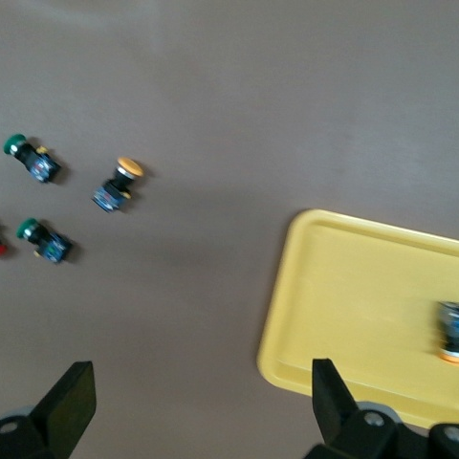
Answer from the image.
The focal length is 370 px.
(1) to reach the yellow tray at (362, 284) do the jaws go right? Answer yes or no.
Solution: yes
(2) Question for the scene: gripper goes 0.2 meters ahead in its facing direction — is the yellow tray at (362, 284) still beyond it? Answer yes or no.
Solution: yes
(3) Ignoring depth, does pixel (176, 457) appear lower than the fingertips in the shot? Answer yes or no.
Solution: yes
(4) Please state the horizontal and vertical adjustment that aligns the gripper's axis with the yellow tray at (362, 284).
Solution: 0.204 meters to the right, 0.056 meters down
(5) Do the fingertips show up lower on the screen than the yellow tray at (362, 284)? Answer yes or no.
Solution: yes
